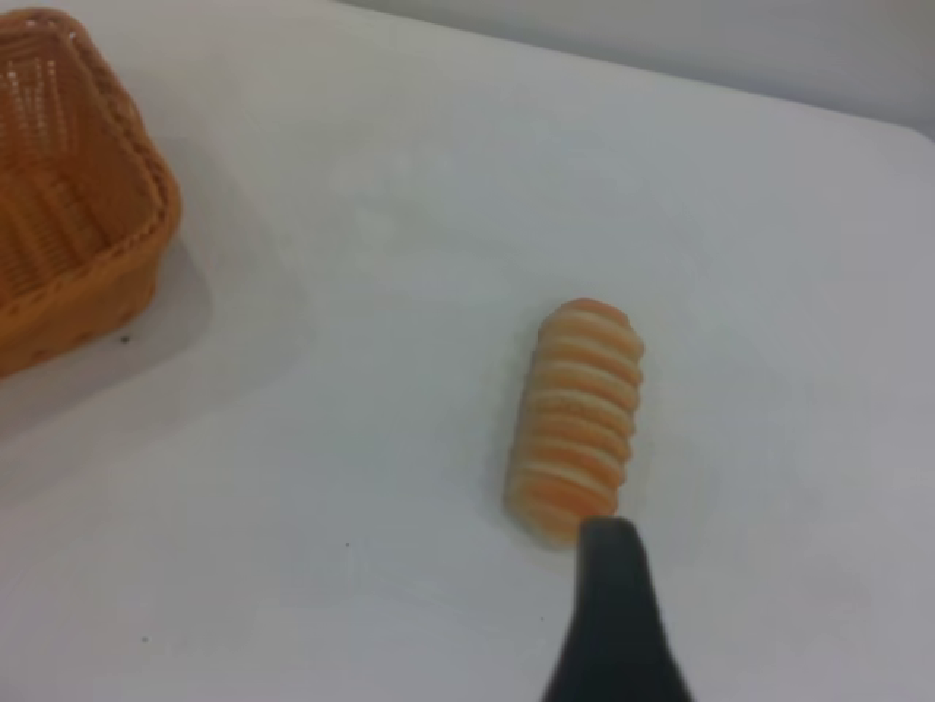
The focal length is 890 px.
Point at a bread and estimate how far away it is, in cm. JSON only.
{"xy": [576, 427], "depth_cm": 45.5}
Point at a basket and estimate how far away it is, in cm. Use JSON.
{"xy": [89, 193], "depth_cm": 52.0}
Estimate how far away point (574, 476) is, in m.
0.442
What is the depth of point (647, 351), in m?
0.538
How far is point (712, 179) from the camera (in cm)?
62.2
